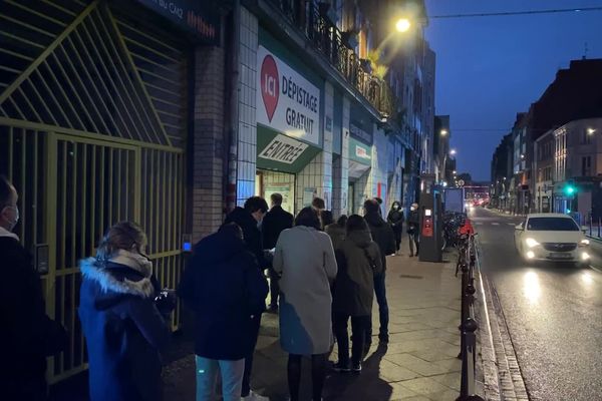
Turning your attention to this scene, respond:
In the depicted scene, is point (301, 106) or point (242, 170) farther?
point (301, 106)

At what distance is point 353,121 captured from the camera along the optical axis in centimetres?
1582

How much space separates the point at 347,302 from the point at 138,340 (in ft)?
9.42

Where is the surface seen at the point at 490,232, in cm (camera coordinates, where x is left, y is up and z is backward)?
(-1150, -192, -3188)

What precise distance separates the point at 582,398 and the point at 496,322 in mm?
3179

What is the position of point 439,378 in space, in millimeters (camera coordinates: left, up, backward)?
(-1483, -1901, -5594)

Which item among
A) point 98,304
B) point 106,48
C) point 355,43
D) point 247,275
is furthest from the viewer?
point 355,43

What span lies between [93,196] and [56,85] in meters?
1.15

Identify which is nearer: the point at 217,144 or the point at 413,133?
the point at 217,144

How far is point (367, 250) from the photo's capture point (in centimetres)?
554

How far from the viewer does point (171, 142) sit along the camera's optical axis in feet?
21.8

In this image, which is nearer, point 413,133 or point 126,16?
point 126,16

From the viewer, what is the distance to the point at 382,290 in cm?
680

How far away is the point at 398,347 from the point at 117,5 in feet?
16.9

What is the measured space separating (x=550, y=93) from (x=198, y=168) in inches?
2695

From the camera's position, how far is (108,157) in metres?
5.60

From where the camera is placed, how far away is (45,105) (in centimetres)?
476

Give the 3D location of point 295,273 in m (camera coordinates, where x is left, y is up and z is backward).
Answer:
(0.05, -0.62, -4.44)

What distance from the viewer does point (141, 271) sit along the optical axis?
9.55 feet

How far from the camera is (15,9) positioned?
447 cm

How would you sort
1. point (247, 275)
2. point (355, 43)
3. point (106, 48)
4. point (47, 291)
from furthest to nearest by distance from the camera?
point (355, 43), point (106, 48), point (47, 291), point (247, 275)

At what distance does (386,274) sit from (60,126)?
923 cm

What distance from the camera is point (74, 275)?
16.7 ft
